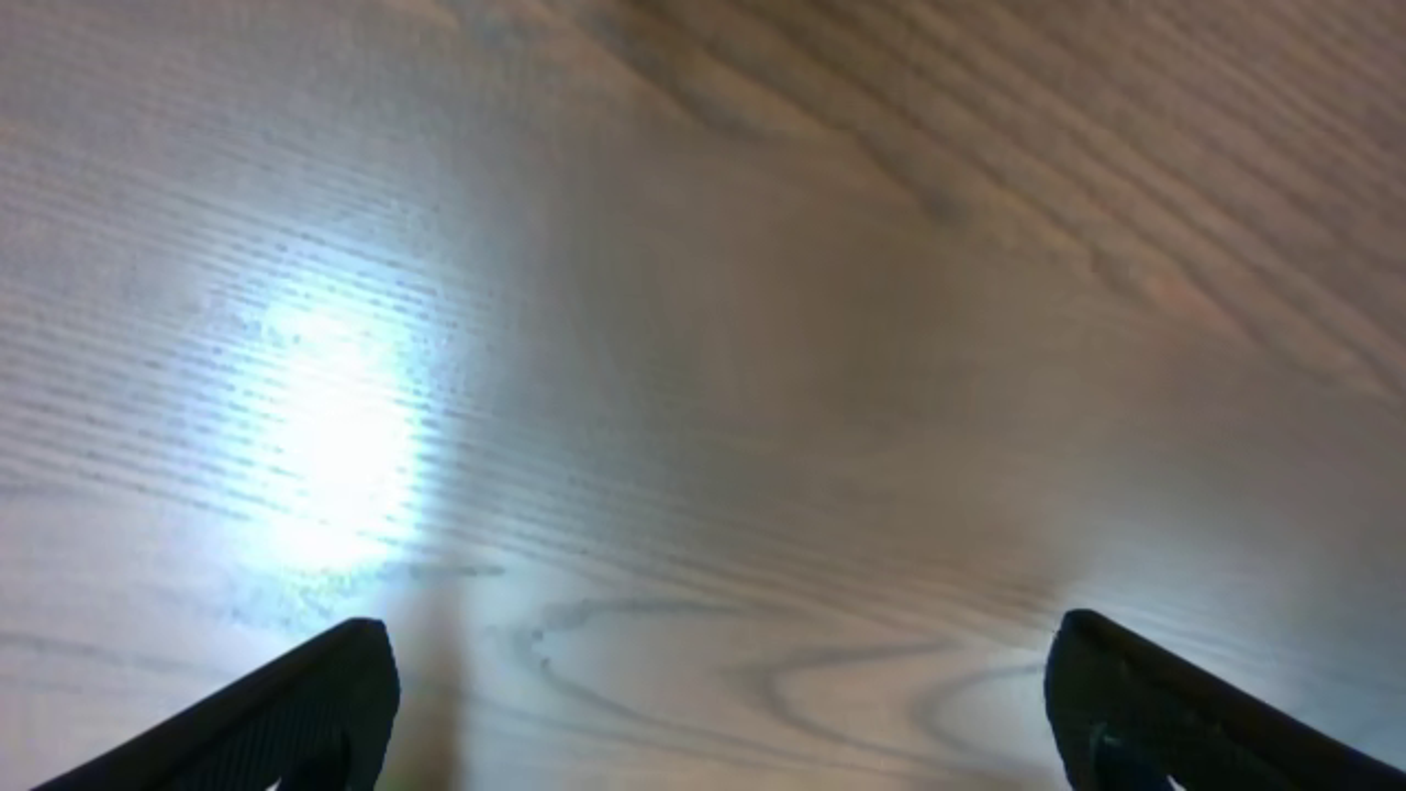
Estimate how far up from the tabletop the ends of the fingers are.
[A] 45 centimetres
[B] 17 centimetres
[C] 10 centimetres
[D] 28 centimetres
B
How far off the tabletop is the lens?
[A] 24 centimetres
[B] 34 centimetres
A
